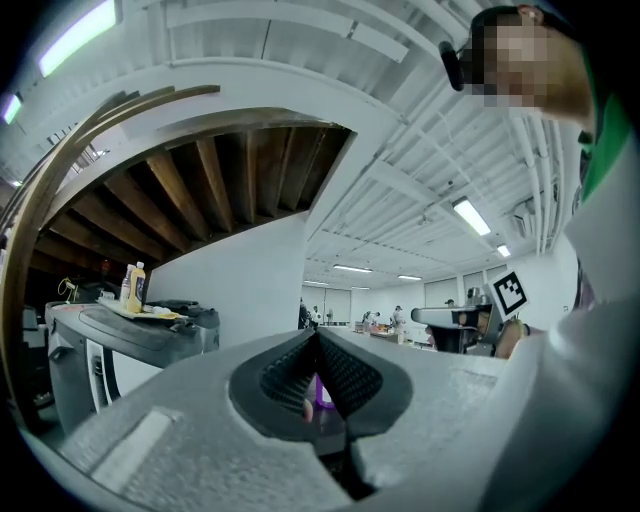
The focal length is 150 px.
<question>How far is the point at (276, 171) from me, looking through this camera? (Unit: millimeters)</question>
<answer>1151 millimeters or so.</answer>
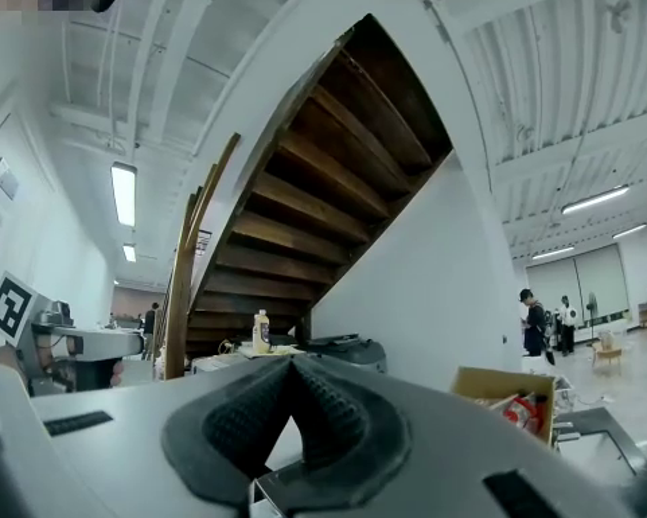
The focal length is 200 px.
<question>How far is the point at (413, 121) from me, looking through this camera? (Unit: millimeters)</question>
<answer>1301 millimeters or so.</answer>
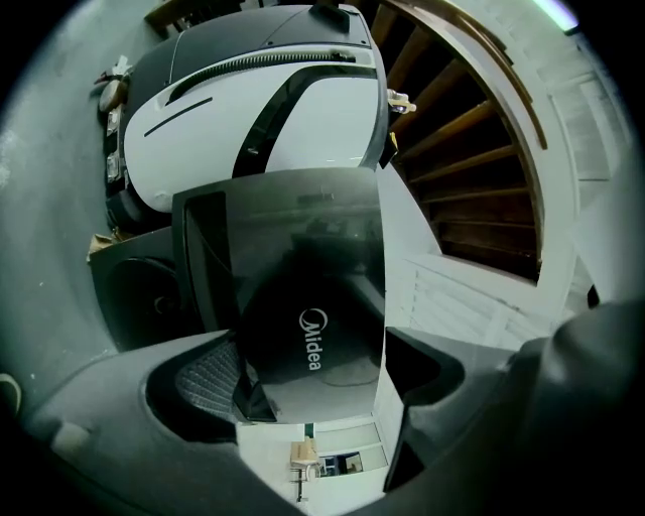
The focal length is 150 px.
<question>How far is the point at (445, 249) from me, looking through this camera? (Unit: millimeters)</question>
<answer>1731 millimeters or so.</answer>
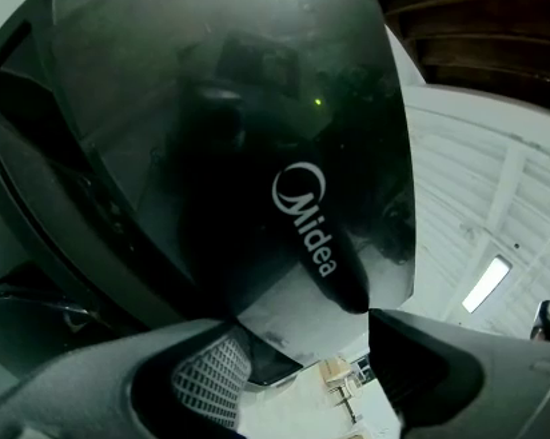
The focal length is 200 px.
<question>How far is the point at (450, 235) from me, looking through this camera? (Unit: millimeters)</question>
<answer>2168 millimeters or so.</answer>
